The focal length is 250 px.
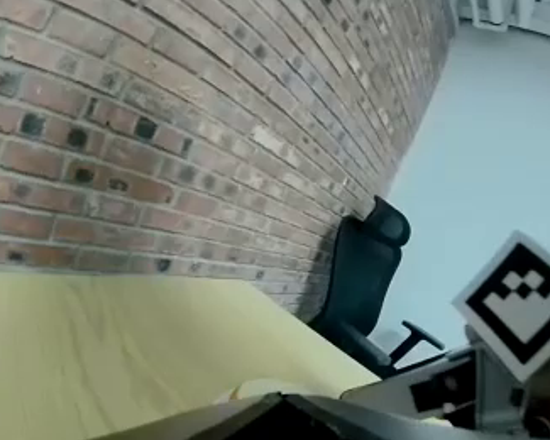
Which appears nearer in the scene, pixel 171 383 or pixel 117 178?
pixel 171 383

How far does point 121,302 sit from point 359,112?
40.54 inches

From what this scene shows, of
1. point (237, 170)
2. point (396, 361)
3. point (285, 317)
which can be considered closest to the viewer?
point (285, 317)

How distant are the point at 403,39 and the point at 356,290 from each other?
1194 mm

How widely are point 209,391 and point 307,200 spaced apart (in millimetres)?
806

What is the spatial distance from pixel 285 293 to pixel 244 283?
21.82 inches

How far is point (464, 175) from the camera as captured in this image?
1.250m

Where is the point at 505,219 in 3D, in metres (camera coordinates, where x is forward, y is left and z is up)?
(1.066, -1.195, 0.050)

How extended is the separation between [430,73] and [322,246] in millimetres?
1267

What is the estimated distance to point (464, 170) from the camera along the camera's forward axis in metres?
1.255

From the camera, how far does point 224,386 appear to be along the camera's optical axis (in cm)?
24.3

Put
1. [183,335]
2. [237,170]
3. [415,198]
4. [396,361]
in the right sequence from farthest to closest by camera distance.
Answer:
[415,198], [396,361], [237,170], [183,335]

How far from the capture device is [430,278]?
1232 mm

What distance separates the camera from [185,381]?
9.04 inches

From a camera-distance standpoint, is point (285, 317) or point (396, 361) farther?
point (396, 361)

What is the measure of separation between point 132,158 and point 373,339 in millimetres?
1456

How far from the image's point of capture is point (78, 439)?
12.0 cm

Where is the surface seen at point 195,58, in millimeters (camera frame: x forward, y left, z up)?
(515, 171, 356)

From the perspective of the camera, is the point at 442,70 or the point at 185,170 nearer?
the point at 185,170

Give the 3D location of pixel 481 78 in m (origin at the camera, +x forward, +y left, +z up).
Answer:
(1.280, -1.271, 0.947)

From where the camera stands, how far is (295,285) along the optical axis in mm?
1147

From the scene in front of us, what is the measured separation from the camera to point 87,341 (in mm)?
223

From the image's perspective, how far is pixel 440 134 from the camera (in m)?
1.383
